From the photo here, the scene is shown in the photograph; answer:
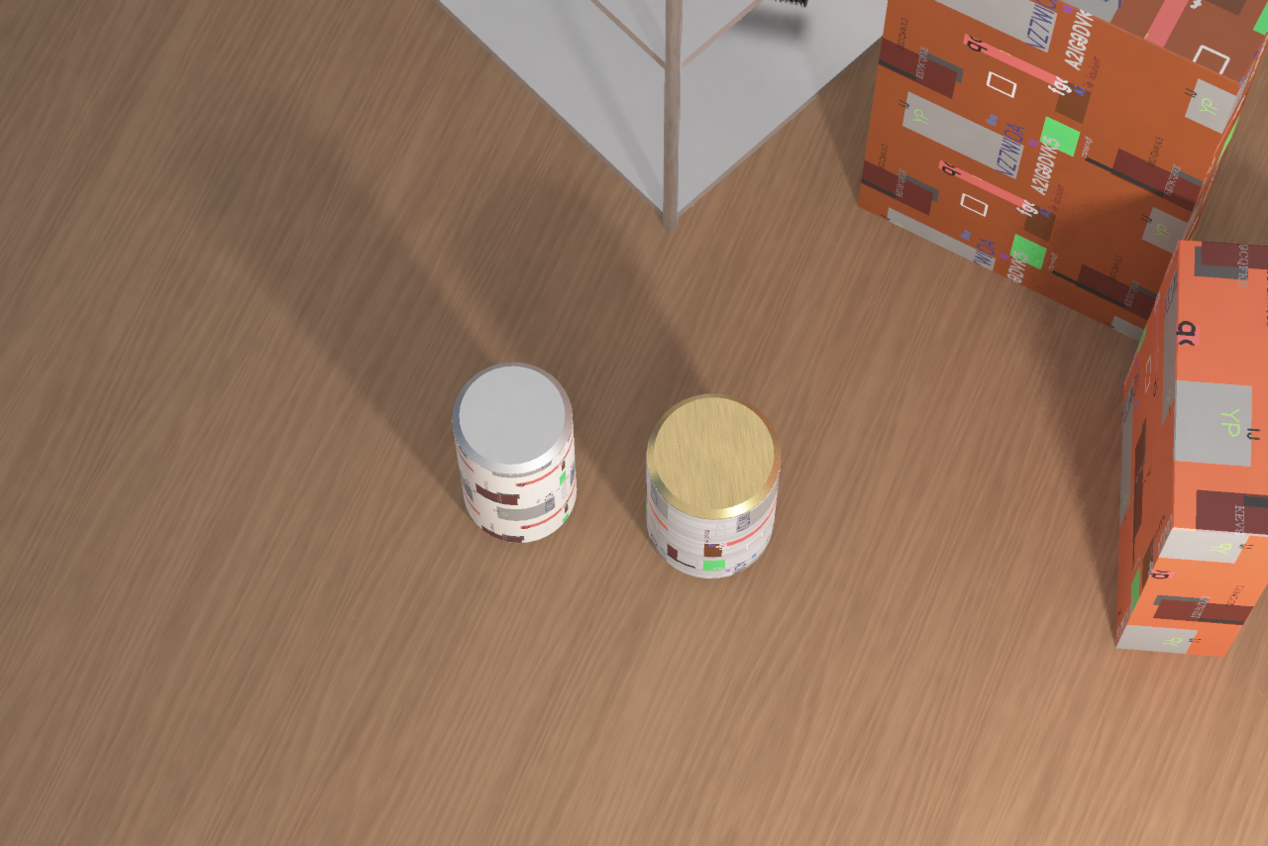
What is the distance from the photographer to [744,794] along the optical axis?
5.754 ft

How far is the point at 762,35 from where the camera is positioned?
1.921 metres

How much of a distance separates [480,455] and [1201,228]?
0.483 metres

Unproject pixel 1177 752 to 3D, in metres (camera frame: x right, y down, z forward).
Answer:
(0.307, 0.186, 1.762)

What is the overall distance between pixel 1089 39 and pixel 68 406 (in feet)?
2.128

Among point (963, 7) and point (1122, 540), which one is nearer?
point (963, 7)

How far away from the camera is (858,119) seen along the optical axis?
1.909m

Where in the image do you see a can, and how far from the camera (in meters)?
(711, 485), 1.704 meters

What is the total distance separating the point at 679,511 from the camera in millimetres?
1706

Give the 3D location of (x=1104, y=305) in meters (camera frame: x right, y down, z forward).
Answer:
(0.277, -0.069, 1.835)

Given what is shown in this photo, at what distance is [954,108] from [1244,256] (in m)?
0.183

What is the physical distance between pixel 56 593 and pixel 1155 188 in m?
0.665

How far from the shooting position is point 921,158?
70.43 inches

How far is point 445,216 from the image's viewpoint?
1.886 m

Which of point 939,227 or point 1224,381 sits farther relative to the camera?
point 939,227

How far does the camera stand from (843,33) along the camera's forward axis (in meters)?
1.922

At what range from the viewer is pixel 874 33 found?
1922 millimetres

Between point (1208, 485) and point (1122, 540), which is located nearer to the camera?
point (1208, 485)
